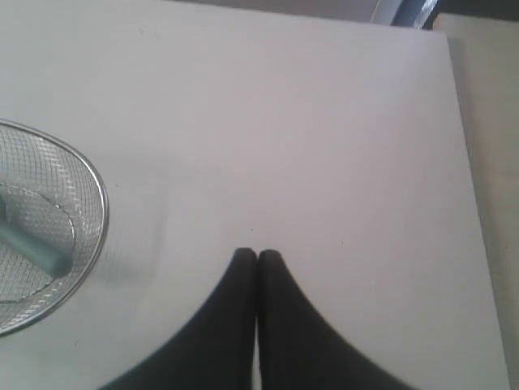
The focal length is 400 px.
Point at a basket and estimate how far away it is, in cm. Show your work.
Pixel: (100, 191)
Opposite edges: (54, 137), (54, 309)
Apparent span = 309 − 137 = 172 px
True span ≈ 17.8 cm
Distance = focal length × true span / apparent span = 400 × 17.8 / 172 = 41.4 cm
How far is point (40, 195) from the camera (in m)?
0.455
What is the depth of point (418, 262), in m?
0.451
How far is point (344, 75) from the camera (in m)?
0.576
